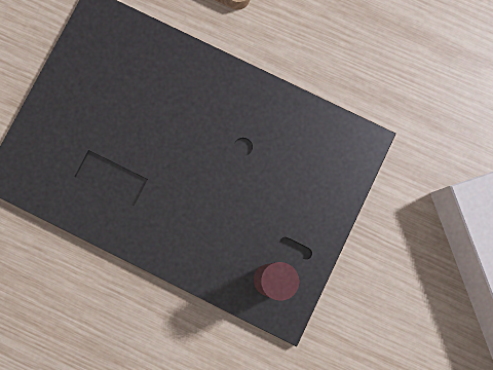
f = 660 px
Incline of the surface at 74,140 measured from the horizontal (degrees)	0
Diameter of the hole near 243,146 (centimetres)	1.1
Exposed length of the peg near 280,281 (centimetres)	5.5
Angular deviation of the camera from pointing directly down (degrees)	8
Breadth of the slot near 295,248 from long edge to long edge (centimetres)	0.7
